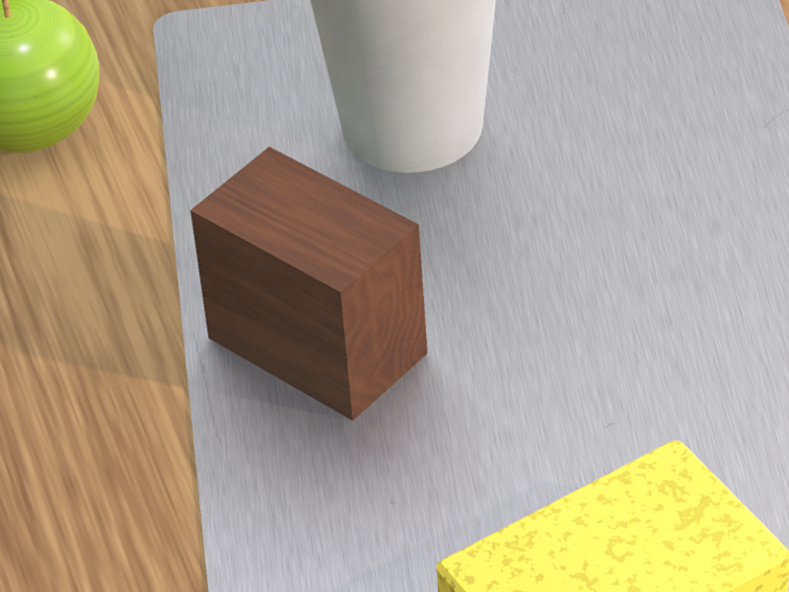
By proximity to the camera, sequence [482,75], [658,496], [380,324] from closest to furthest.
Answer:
1. [658,496]
2. [380,324]
3. [482,75]

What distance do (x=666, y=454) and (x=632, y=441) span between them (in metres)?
0.055

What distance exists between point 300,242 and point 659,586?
0.617ft

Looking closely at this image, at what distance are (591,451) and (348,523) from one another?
93 millimetres

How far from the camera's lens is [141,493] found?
1.073 meters

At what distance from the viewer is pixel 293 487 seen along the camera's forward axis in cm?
107.0

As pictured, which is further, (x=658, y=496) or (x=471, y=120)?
(x=471, y=120)

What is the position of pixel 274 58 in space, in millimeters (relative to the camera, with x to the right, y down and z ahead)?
(-50, -100, 1245)

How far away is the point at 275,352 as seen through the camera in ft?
3.609

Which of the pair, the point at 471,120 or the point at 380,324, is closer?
the point at 380,324

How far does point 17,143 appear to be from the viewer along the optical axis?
1187mm

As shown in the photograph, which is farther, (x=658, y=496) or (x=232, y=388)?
(x=232, y=388)

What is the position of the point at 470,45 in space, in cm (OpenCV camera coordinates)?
(3.0, -9.7, 114.8)

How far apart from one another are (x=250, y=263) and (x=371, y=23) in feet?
0.372

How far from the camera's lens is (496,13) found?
4.128ft

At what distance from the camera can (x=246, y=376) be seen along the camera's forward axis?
3.647 feet

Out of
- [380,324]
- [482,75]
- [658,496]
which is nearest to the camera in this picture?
[658,496]

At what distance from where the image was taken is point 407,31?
1126 mm

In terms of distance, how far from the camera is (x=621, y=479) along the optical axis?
39.96 inches

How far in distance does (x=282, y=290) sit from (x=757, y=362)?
18.0 cm

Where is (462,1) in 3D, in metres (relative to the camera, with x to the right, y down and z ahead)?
(0.026, -0.112, 1.125)

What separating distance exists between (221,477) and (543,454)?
0.117m

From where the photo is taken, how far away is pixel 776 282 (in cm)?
113.2
